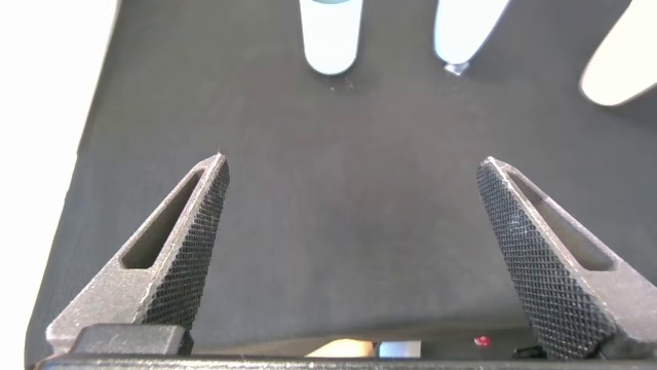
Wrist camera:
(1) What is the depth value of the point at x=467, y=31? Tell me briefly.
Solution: Roughly 38.6 centimetres from the viewpoint.
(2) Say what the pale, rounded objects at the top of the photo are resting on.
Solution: They are on a dark grey surface.
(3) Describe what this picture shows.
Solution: A gripper's two textured metal fingers reach over a dark surface, with several pale, rounded objects at the far side.
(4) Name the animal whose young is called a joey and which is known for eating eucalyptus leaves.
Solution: That animal is the koala.
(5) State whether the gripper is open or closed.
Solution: It is open.
